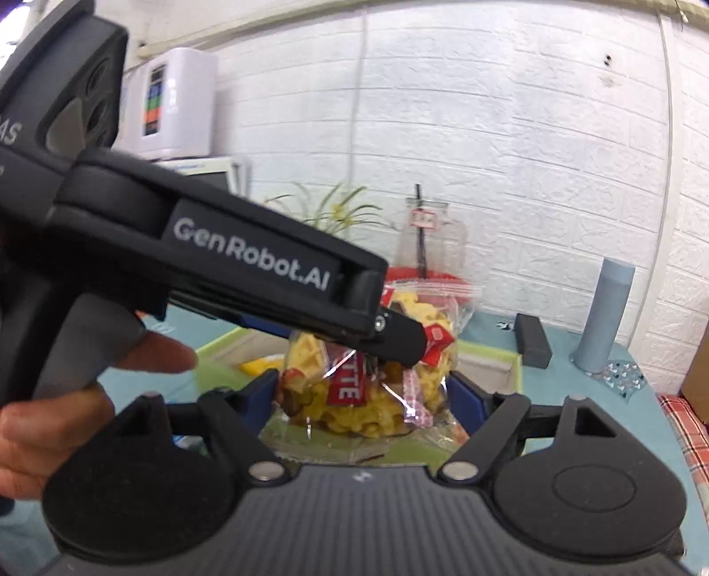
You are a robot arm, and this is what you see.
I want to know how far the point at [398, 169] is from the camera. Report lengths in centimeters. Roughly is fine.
64
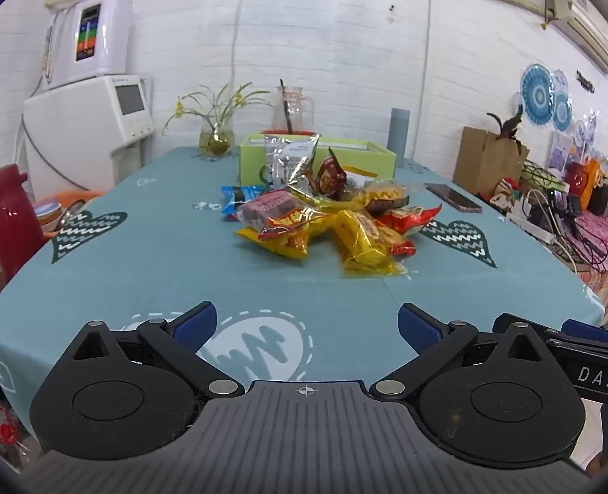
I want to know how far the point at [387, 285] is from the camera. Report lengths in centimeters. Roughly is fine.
30
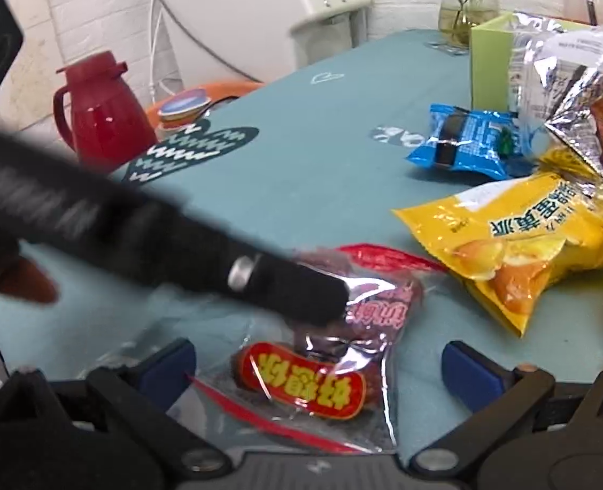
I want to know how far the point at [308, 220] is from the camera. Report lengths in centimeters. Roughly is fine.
25
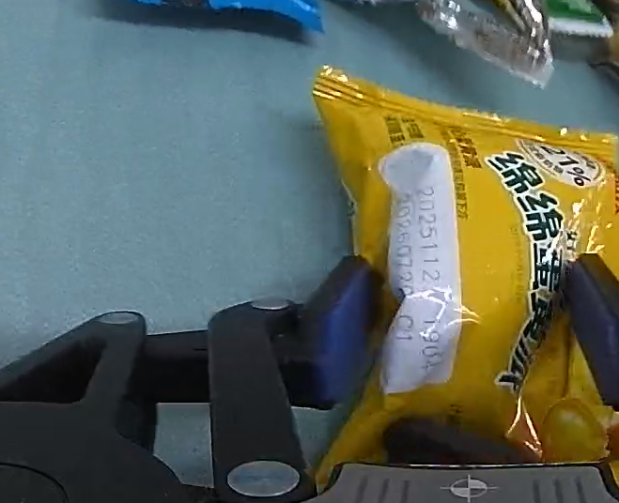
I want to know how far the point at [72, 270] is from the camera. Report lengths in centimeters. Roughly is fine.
16
